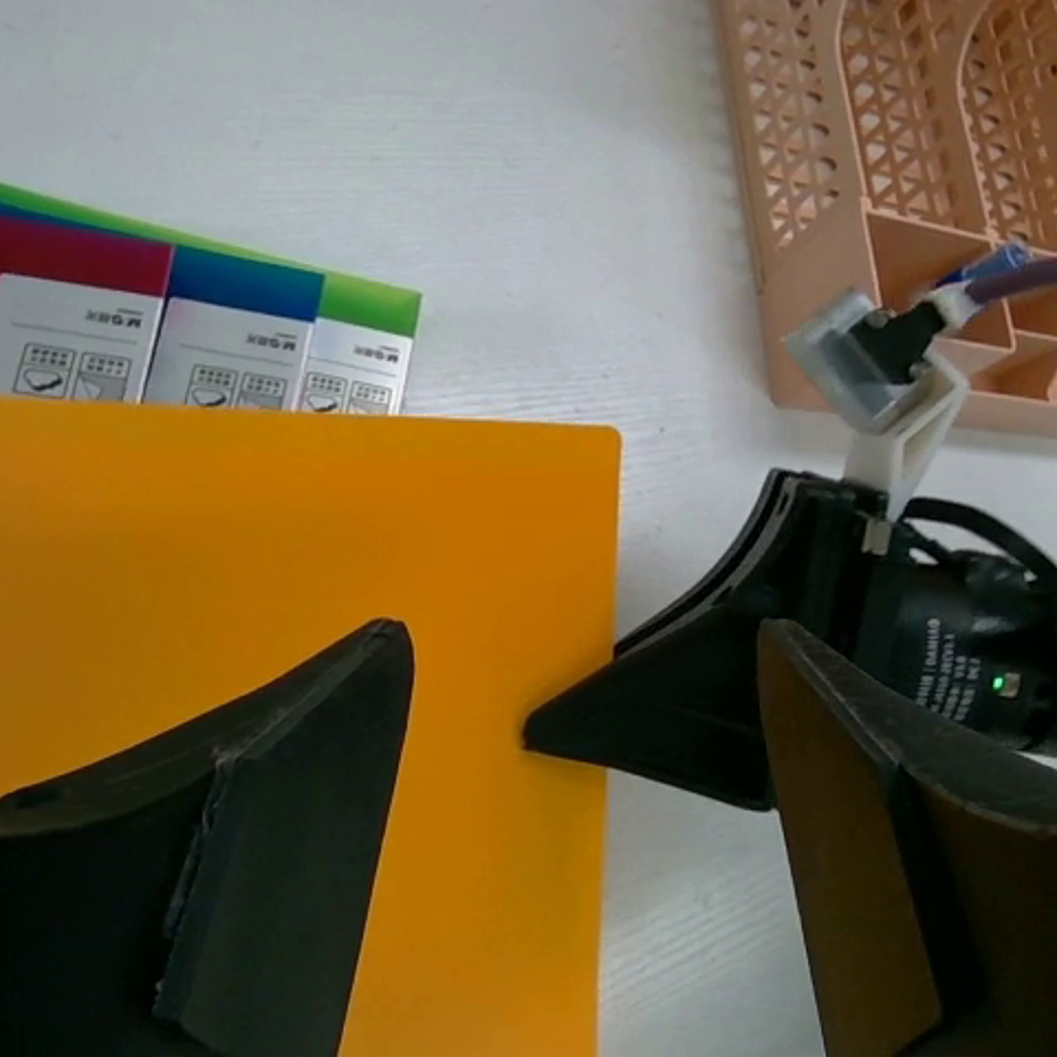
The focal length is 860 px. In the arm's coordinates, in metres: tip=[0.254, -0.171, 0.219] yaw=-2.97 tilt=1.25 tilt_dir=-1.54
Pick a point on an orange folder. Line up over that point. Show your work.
Orange folder: at (122, 567)
Going straight down, the gripper lands at: (429, 722)
Error right in the image ≈ -0.089 m
Error up in the image ≈ 0.038 m
Image right, in the arm's axes = (cos(yaw), sin(yaw)) = (cos(-2.97), sin(-2.97)) = (-0.985, -0.171)
Image up, in the arm's axes = (-sin(yaw), cos(yaw)) = (0.171, -0.985)
Move = error right × image right + error up × image up = -0.089 × (-0.985, -0.171) + 0.038 × (0.171, -0.985) = (0.094, -0.022) m
Target = tip + move = (0.254, -0.171) + (0.094, -0.022) = (0.348, -0.193) m
Distance to move = √(0.094² + (-0.022)²) = 0.097 m
Lined up already (within 0.02 m)? 0.097 ≥ 0.02, so no
